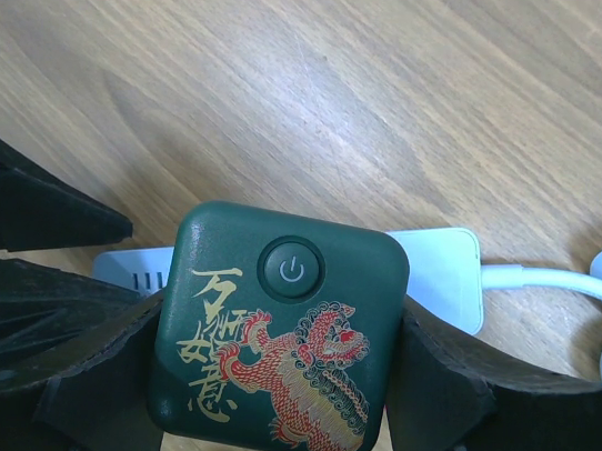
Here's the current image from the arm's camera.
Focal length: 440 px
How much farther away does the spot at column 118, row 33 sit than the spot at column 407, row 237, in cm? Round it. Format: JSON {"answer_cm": 5}
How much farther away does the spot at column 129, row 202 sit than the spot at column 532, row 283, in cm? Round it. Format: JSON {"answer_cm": 5}
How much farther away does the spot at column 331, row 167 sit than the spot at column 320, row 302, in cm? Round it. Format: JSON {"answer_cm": 11}
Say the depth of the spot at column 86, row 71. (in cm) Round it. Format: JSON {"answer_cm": 24}
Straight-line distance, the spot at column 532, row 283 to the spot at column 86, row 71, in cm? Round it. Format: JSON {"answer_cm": 25}
